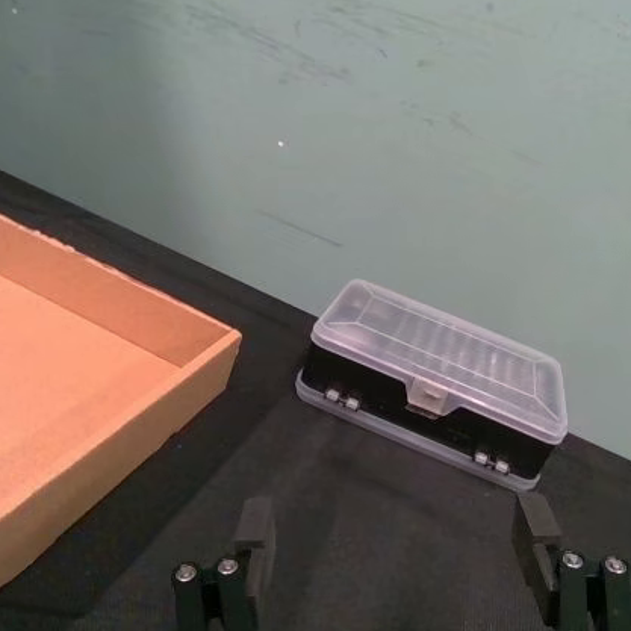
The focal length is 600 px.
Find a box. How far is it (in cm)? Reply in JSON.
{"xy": [397, 365], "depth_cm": 34.0}
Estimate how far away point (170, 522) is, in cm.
25.6
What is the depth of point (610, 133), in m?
0.584
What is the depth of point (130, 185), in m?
0.802
